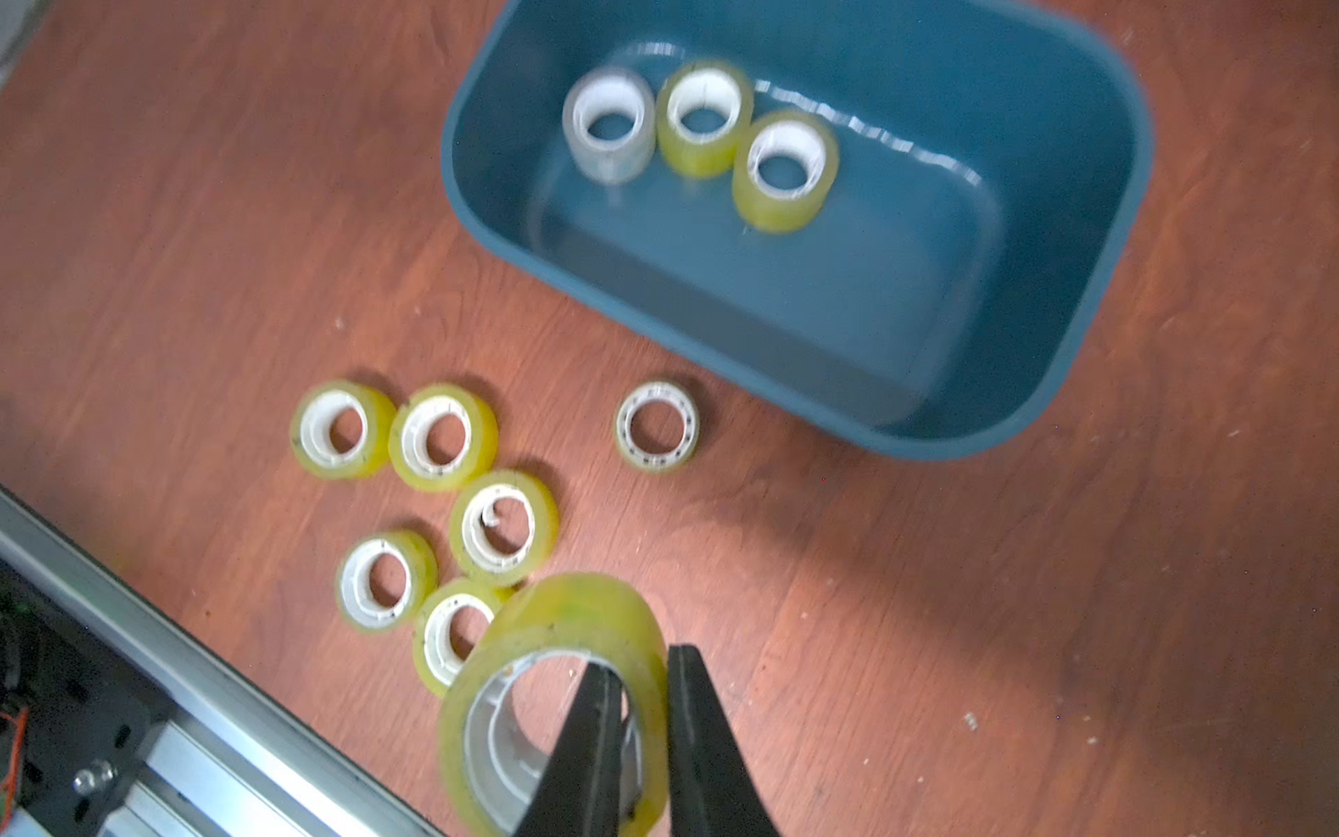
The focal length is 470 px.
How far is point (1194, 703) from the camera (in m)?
0.195
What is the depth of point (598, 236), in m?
0.243
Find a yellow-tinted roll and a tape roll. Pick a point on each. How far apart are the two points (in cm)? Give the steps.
Yellow-tinted roll: pixel (337, 396), depth ≈ 23.4 cm
Tape roll: pixel (792, 134), depth ≈ 22.7 cm
Gap across the image ≈ 25.4 cm
Depth gap = 23.4 - 22.7 = 0.7 cm
Total distance = sqrt(gap across the image^2 + depth gap^2) = sqrt(25.4^2 + 0.7^2) = 25.4 cm
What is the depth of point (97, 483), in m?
0.253
